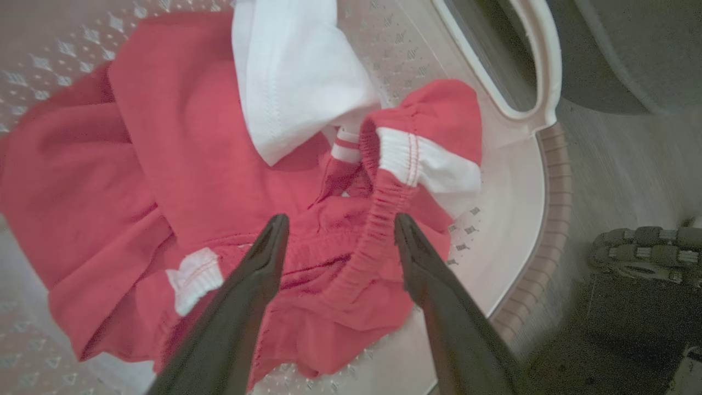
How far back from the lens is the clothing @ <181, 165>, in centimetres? 15.5 cm
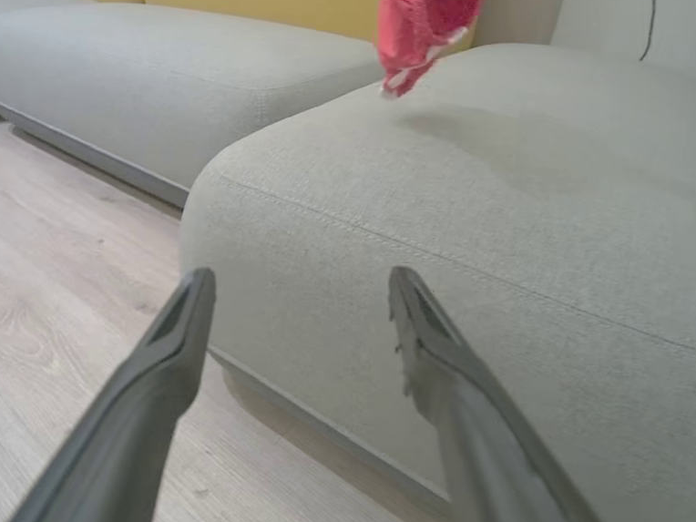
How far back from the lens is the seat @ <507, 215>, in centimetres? 38.7 cm
